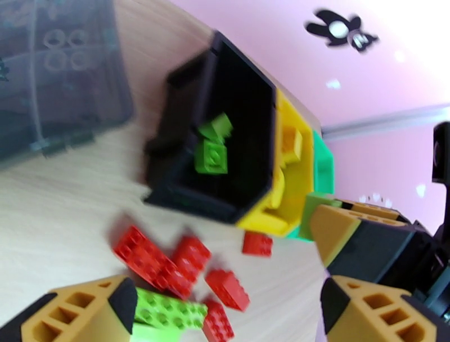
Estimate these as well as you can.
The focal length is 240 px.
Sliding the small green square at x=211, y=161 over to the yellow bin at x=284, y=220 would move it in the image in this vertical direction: down.
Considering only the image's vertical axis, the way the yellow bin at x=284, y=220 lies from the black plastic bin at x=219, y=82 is down.
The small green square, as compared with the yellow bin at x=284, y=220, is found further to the left in the image.
